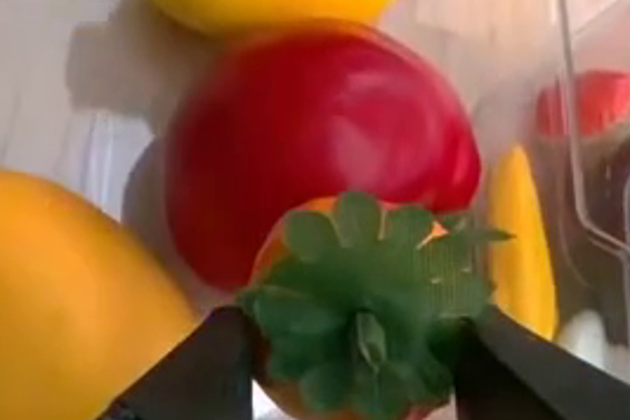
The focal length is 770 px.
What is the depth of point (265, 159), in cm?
14.9
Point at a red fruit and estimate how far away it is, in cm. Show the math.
Location: (322, 114)
Opposite edges: (165, 191), (450, 89)
Apparent span = sqrt((450 - 165)**2 + (191 - 89)**2) = 303 px
Physical span ~ 6.4 cm
Distance from the camera = focal length * physical span / apparent span = 770 * 6.4 / 303 = 16.3 cm
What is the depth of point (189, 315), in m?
0.166
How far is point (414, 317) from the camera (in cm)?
10.4
